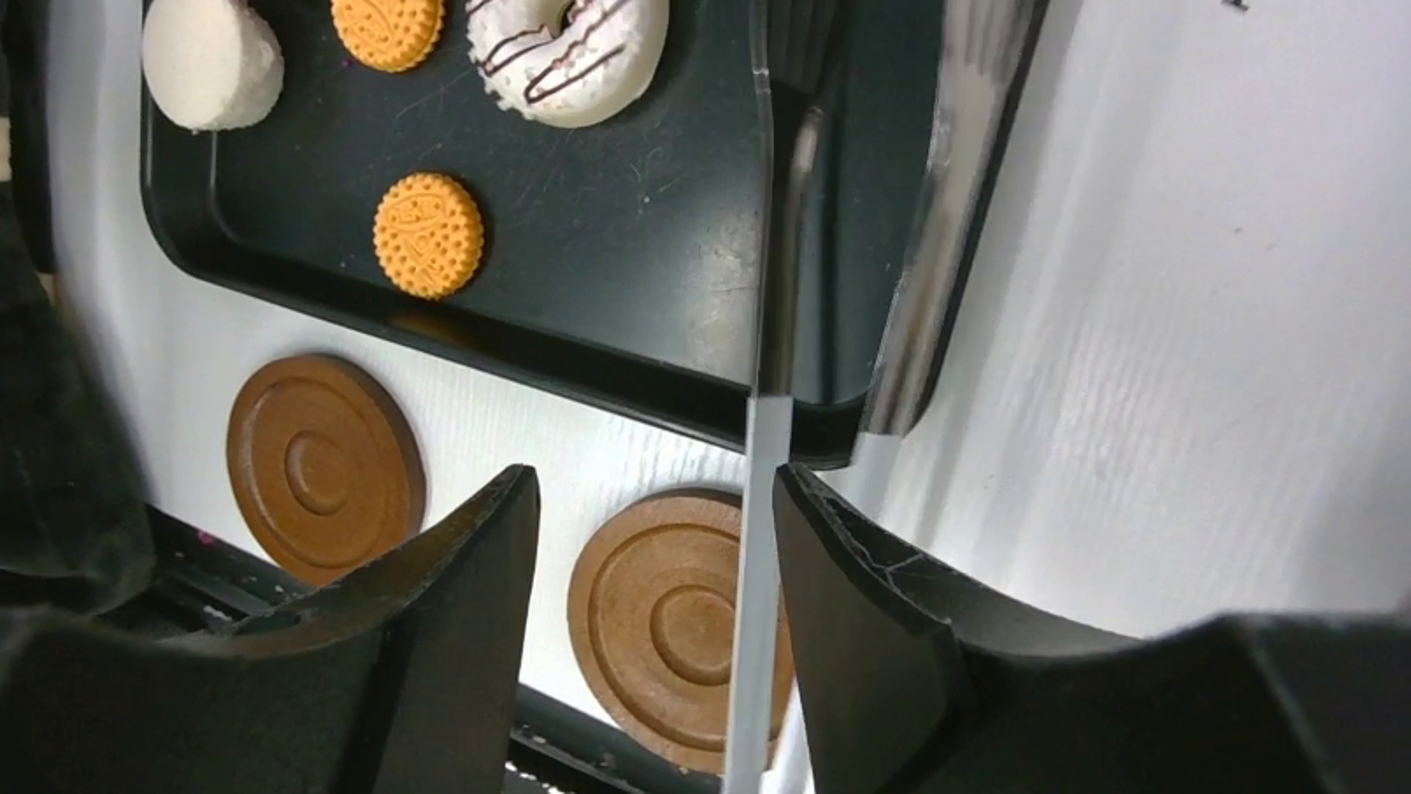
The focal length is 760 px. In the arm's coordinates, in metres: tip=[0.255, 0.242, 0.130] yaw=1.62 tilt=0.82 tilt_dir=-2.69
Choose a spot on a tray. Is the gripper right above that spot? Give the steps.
Tray: pixel (602, 311)
Going straight down, the gripper lands at: (779, 402)
Gap right in the picture ≈ -0.074 m
Gap up in the picture ≈ 0.027 m
Picture right, in the arm's axes = (cos(yaw), sin(yaw)) = (cos(1.62), sin(1.62)) = (-0.049, 0.999)
Picture up, in the arm's axes = (-sin(yaw), cos(yaw)) = (-0.999, -0.049)
Move = gap right × picture right + gap up × picture up = -0.074 × (-0.049, 0.999) + 0.027 × (-0.999, -0.049) = (-0.023, -0.075) m
Goal = tip + move = (0.255, 0.242) + (-0.023, -0.075) = (0.232, 0.167) m
Length of the move = √((-0.023)² + (-0.075)²) = 0.078 m
Lined up (within 0.02 m)? 0.078 ≥ 0.02, so no
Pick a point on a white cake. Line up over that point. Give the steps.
White cake: pixel (209, 48)
Going straight down, the gripper lands at: (779, 402)
Gap right in the picture ≈ -0.228 m
Gap up in the picture ≈ 0.128 m
Picture right, in the arm's axes = (cos(yaw), sin(yaw)) = (cos(1.62), sin(1.62)) = (-0.049, 0.999)
Picture up, in the arm's axes = (-sin(yaw), cos(yaw)) = (-0.999, -0.049)
Move = gap right × picture right + gap up × picture up = -0.228 × (-0.049, 0.999) + 0.128 × (-0.999, -0.049) = (-0.117, -0.234) m
Goal = tip + move = (0.255, 0.242) + (-0.117, -0.234) = (0.138, 0.008) m
Length of the move = √((-0.117)² + (-0.234)²) = 0.262 m
Already lined up (within 0.02 m)? 0.262 ≥ 0.02, so no
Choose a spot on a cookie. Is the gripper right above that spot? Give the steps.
Cookie: pixel (427, 230)
Going straight down, the gripper lands at: (779, 402)
Gap right in the picture ≈ -0.142 m
Gap up in the picture ≈ 0.057 m
Picture right, in the arm's axes = (cos(yaw), sin(yaw)) = (cos(1.62), sin(1.62)) = (-0.049, 0.999)
Picture up, in the arm's axes = (-sin(yaw), cos(yaw)) = (-0.999, -0.049)
Move = gap right × picture right + gap up × picture up = -0.142 × (-0.049, 0.999) + 0.057 × (-0.999, -0.049) = (-0.050, -0.145) m
Goal = tip + move = (0.255, 0.242) + (-0.050, -0.145) = (0.205, 0.097) m
Length of the move = √((-0.050)² + (-0.145)²) = 0.153 m
Lined up (within 0.02 m)? 0.153 ≥ 0.02, so no
